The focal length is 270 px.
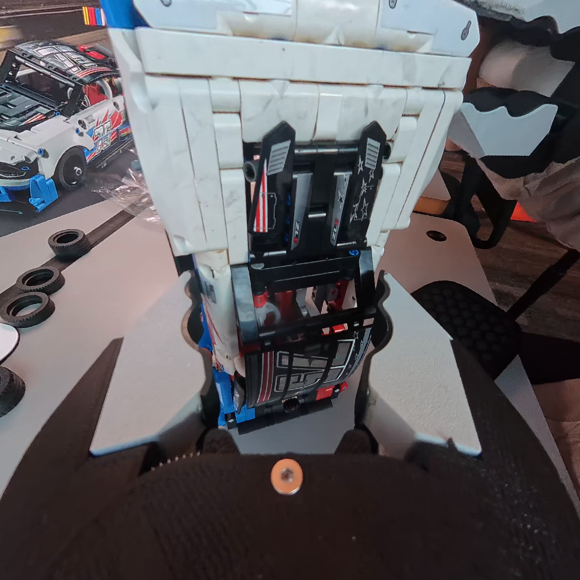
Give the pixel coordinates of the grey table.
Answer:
(116, 269)

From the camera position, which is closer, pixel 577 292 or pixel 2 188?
pixel 2 188

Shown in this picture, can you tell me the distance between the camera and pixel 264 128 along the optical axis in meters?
0.083

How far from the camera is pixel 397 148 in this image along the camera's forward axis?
3.91 inches

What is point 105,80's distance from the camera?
0.403m

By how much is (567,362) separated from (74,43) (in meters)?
0.819

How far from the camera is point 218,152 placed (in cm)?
8.4

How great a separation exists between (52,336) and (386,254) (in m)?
0.452

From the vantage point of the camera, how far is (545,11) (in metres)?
0.098

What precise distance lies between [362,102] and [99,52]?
0.504m

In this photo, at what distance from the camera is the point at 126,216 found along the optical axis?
1.480ft

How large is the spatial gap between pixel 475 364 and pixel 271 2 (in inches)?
4.32

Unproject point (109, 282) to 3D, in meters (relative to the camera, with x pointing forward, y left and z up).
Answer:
(0.341, 0.233, 0.009)

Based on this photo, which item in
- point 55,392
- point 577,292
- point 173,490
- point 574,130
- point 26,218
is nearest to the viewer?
point 173,490

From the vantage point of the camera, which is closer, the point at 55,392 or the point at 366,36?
the point at 366,36

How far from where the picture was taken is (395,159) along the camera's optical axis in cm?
10.3

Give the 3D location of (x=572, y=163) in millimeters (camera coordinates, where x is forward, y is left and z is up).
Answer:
(241, -252, 112)

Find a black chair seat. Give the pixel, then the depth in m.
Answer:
(465, 320), 0.322 m

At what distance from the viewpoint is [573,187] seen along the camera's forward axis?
0.258 meters
